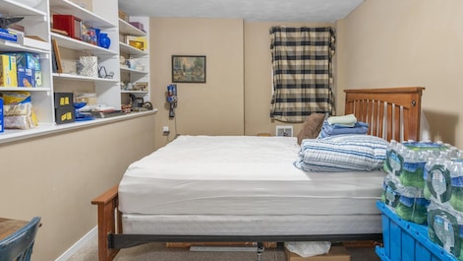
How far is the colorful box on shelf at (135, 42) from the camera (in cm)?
369.1
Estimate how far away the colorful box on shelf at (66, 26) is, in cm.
234.0
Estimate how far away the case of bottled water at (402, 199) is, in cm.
140.9
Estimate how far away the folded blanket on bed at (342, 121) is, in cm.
228.5
